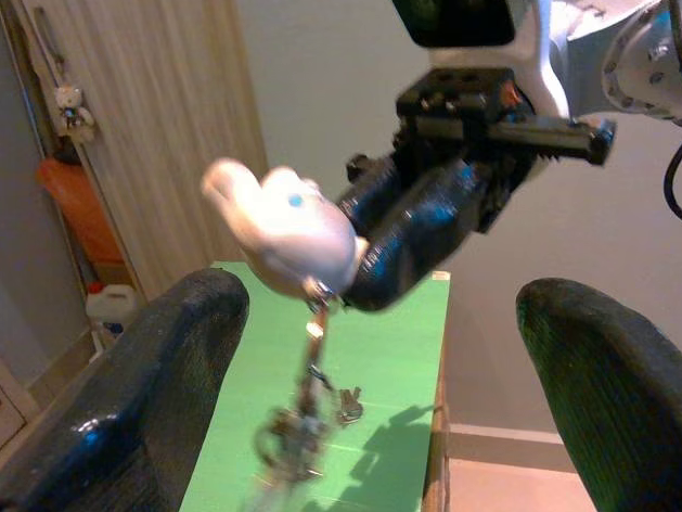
Is the spot at (645, 54) further back in the scene than the spot at (514, 107)?
a: Yes
b: No
=> a
Please report the distance between the lens and the spot at (577, 465).
a: 2 in
b: 11 in
c: 6 in
d: 3 in
=> d
Say the depth of the spot at (189, 29).
a: 21 in
b: 31 in
=> b
How far is the spot at (92, 341) from where the picture was taken?
a: 75 in
b: 51 in
c: 113 in
d: 168 in
=> b
What's the z-distance of the spot at (458, 197) from the camera?
a: 2 in
b: 6 in
c: 1 in
d: 3 in
=> b
